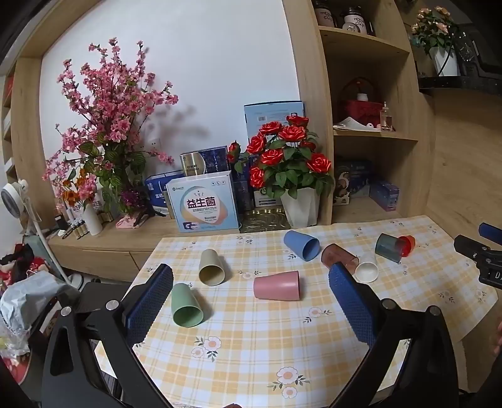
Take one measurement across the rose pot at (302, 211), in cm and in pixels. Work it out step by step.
True span ≈ 13.0 cm
Edges: (284, 211), (318, 204)
Span in pixels = sqrt((318 - 284)^2 + (211 - 204)^2) = 35 px
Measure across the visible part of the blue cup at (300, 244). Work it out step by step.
True span ≈ 6.6 cm
Edges: (294, 253), (308, 235)
Span in pixels = sqrt((308 - 294)^2 + (253 - 235)^2) = 23 px
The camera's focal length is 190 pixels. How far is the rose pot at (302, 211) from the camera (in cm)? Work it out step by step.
Depth = focal length * true span / span in pixels = 190 * 13.0 / 35 = 70.6 cm
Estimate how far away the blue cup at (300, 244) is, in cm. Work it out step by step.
Depth = focal length * true span / span in pixels = 190 * 6.6 / 23 = 54.5 cm
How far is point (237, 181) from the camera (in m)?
0.856
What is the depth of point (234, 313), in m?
0.405
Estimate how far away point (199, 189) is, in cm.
73.7
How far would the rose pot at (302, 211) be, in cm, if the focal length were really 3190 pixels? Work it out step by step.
Depth = focal length * true span / span in pixels = 3190 * 13.0 / 35 = 1184.9 cm
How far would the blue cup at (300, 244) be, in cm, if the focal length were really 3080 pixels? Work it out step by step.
Depth = focal length * true span / span in pixels = 3080 * 6.6 / 23 = 883.8 cm
